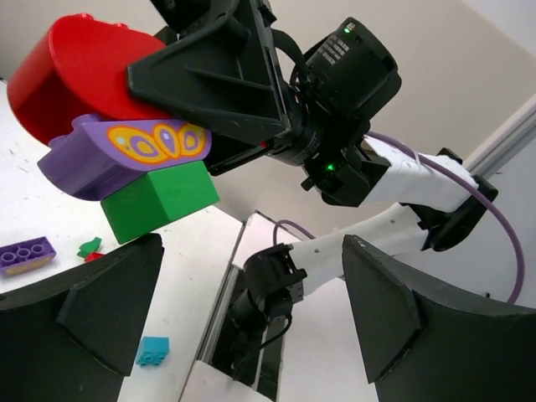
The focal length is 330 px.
Since the small purple studded plastic brick at 21,257 won't move, the green brick at 166,194 must go to the left in the image to meet it.
the on-screen vertical direction for getting the green brick at 166,194 to the small purple studded plastic brick at 21,257 is down
With the small purple studded plastic brick at 21,257 as reference, camera depth of the green brick at 166,194: closer.
